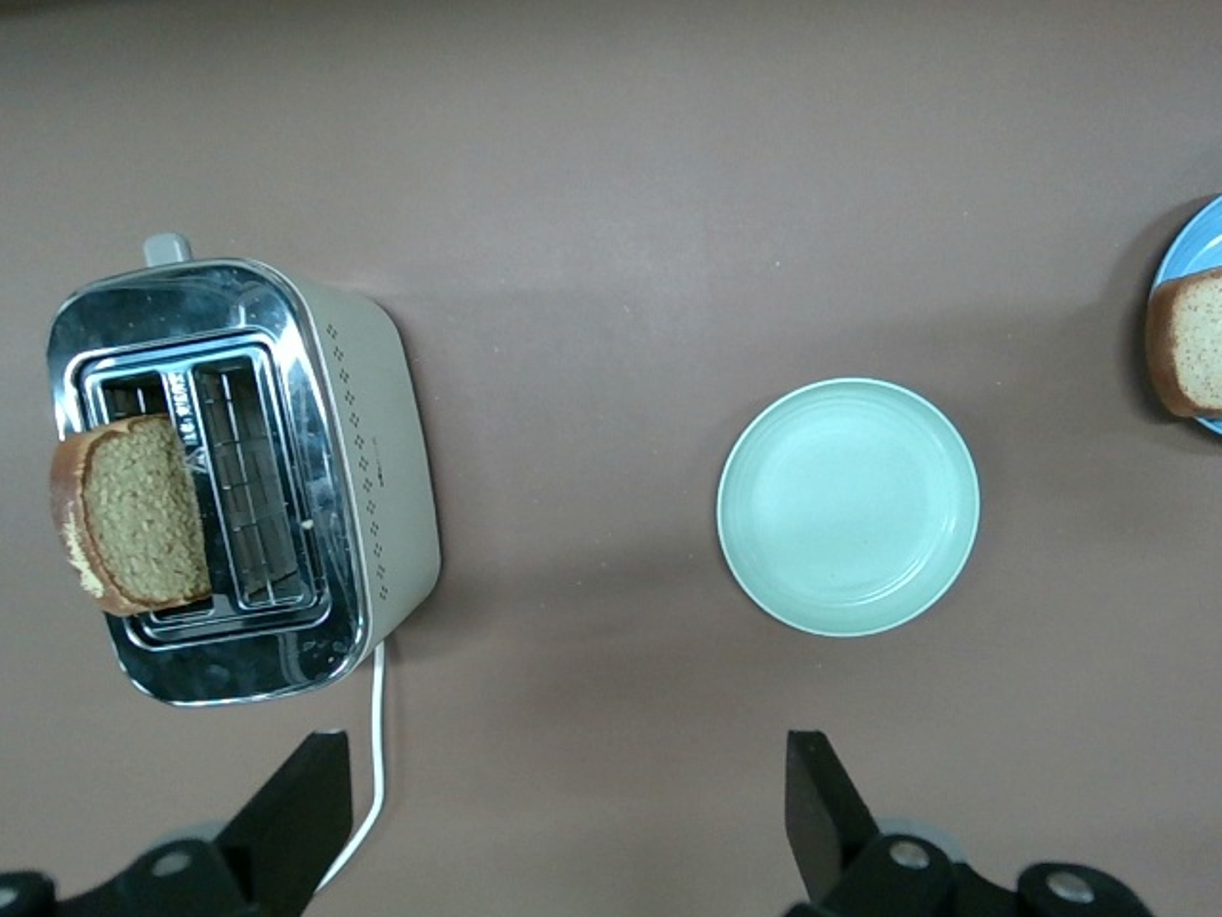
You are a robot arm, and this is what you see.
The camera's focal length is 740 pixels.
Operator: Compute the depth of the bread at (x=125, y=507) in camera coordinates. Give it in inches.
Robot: 15.2 in
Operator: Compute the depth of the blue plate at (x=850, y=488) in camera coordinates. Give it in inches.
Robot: 22.6 in
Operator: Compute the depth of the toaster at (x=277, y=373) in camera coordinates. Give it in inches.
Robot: 15.8 in
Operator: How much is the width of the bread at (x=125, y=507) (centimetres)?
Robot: 7.5 cm
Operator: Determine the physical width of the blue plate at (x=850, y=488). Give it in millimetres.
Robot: 198 mm
